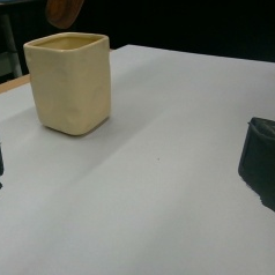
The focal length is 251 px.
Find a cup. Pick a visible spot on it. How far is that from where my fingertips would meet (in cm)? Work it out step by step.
Where the fingertips would meet: pixel (125, 150), depth ~ 11.2 cm
Cup: pixel (68, 81), depth ~ 27.2 cm
Ahead = object depth - fingertip depth = 27.2 - 11.2 = 16.0 cm
Right of the fingertips ~ -4.6 cm
Down from the fingertips ~ -6.6 cm
Straight-line distance = sqrt(ahead**2 + right**2 + down**2) = sqrt(16.0**2 + (-4.6)**2 + (-6.6)**2) = 17.9 cm
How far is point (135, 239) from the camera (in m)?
0.191
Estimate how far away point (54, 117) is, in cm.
31.0
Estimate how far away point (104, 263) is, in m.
0.175
